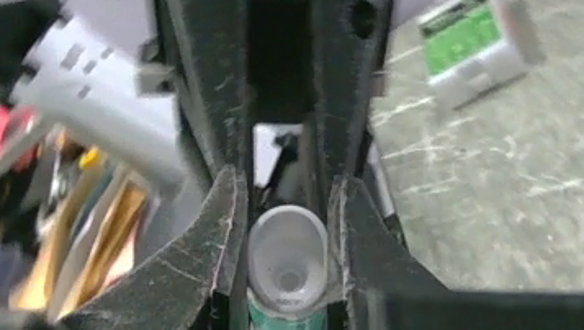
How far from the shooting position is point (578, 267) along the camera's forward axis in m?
0.515

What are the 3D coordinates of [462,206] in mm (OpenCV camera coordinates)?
(149, 36, 618)

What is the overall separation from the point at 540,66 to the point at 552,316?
650mm

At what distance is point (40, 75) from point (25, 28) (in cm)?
3.4

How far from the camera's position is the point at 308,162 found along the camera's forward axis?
0.174m

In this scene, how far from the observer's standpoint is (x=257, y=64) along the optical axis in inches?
7.00

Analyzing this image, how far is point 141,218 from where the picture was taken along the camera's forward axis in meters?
0.893

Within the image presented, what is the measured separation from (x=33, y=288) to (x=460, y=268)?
547 mm

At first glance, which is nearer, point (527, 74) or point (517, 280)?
point (517, 280)

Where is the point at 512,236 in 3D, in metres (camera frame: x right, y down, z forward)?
(0.178, 0.057, 0.568)

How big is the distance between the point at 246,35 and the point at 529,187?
0.463 m

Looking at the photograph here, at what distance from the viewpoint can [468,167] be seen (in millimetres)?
638

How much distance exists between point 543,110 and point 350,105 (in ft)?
1.595

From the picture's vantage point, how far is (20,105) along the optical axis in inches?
20.00

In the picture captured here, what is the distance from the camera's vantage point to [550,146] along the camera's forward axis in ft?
1.928

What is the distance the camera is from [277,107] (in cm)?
18.2

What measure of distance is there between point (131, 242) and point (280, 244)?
0.757 m

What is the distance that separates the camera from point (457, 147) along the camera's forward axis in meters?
0.657

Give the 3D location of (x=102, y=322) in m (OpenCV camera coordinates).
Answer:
(-0.020, 0.016, 0.077)
